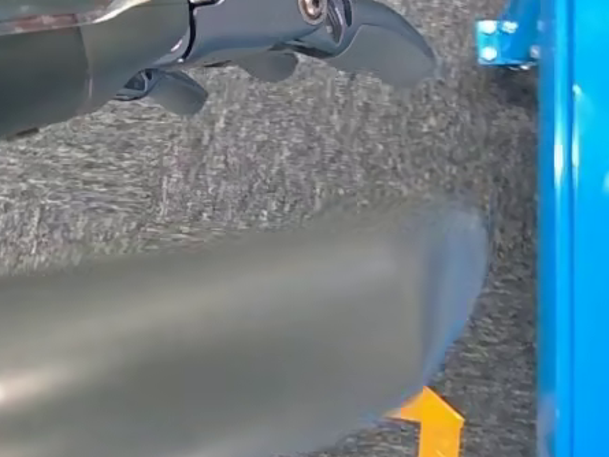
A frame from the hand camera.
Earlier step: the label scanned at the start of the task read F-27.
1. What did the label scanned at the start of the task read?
The label read F-27.
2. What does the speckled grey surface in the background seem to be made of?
It seems to be made of carpet-like woven fabric.
3. What is the distance between the camera and the surface at x=134, y=134? In inches, please. Reply in plain English.
The scene depth at the surface at x=134, y=134 is 20.7 inches.
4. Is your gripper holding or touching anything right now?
No, I can't see the gripper holding or touching anything.
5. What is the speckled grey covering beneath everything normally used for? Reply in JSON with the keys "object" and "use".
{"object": "carpet", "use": "covering a floor"}
